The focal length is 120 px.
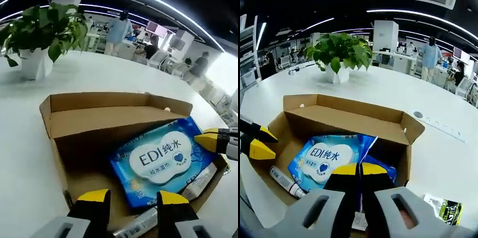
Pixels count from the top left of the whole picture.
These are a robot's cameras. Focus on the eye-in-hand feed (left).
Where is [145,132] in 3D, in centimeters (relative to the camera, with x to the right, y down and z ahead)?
(4.5, 2.3, 20.8)

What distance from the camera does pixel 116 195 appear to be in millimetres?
172

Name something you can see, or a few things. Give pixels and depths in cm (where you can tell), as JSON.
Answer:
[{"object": "slim tube", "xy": [137, 227], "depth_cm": 11.7}, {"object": "potted green plant", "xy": [44, 32]}]

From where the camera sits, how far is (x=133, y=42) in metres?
2.564

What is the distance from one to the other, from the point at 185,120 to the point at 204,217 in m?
0.231

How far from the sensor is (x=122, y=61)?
0.805m

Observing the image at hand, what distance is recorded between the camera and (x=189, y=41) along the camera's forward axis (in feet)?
12.774

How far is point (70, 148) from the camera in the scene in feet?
0.533

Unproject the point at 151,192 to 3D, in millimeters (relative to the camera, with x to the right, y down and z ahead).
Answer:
(46, 107, 151)

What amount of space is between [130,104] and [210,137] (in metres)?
0.236

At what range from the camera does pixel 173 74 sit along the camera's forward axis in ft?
8.664

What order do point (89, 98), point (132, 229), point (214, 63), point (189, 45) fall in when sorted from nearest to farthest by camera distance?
point (132, 229), point (89, 98), point (214, 63), point (189, 45)

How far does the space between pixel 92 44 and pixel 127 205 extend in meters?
3.187

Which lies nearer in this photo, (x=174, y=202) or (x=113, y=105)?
(x=174, y=202)

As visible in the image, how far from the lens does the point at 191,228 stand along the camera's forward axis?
0.037 meters

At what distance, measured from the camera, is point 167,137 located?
0.196m

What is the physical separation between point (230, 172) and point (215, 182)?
286mm

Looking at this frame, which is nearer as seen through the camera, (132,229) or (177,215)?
(177,215)
